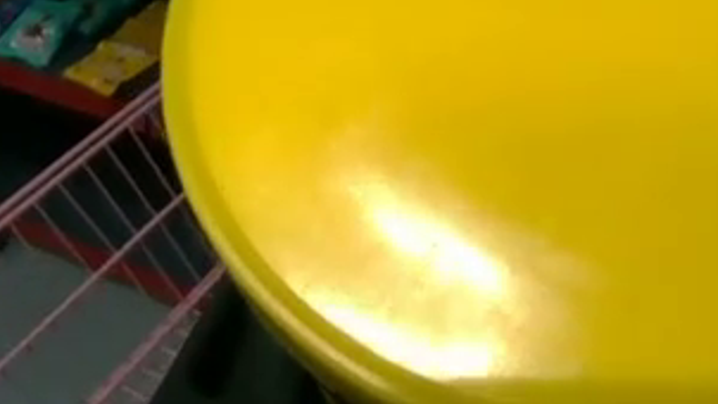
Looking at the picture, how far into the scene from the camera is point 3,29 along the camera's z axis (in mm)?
1218

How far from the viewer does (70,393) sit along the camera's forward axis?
1362 millimetres

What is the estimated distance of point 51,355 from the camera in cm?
141.9

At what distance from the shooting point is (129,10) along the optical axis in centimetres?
122.7

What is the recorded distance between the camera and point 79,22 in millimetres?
1206
